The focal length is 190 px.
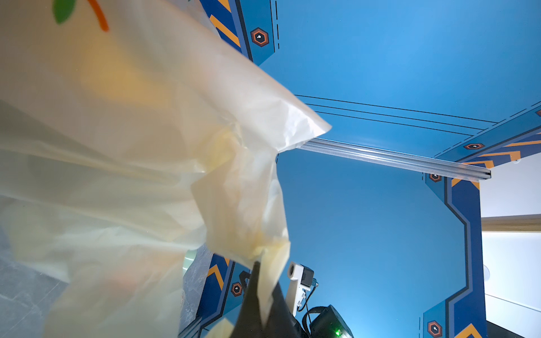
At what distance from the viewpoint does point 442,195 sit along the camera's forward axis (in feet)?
2.40

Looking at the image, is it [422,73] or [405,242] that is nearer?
[422,73]

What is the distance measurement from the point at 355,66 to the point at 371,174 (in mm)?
480

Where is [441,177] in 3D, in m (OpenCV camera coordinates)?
(0.707, 0.042, 0.751)

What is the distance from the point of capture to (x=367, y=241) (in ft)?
2.36

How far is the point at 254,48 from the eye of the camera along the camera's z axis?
479 millimetres

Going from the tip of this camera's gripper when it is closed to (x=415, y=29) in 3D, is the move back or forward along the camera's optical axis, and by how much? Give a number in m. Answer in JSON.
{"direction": "forward", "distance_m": 0.255}

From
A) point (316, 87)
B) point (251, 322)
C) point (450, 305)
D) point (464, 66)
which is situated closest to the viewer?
point (251, 322)

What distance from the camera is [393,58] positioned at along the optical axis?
1.358 ft

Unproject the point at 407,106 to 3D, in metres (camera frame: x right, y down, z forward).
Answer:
(0.403, -0.156, 0.528)

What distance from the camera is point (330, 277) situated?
0.70 meters

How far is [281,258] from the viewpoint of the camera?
8.8 centimetres

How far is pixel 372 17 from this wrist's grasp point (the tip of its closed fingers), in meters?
0.45

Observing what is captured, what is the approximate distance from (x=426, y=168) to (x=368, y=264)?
1.386ft

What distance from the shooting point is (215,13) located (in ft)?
1.38

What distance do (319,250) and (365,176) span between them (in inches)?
13.65

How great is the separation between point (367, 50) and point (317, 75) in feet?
0.42

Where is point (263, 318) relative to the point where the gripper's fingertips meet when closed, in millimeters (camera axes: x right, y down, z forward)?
(1, -3, -30)

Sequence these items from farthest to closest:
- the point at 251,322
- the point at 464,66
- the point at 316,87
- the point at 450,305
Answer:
the point at 450,305 → the point at 316,87 → the point at 464,66 → the point at 251,322

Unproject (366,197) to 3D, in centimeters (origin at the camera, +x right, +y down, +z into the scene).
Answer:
(41.6, 11.9, 76.6)

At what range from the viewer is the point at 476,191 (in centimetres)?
72.1

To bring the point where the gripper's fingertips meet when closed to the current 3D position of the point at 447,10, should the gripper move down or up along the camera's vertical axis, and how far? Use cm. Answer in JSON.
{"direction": "up", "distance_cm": 29.1}

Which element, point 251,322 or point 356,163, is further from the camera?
point 356,163

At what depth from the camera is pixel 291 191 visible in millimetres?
813

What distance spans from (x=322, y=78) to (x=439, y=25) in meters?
0.24

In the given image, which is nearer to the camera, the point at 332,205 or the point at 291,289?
the point at 291,289

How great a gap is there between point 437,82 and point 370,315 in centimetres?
69.8
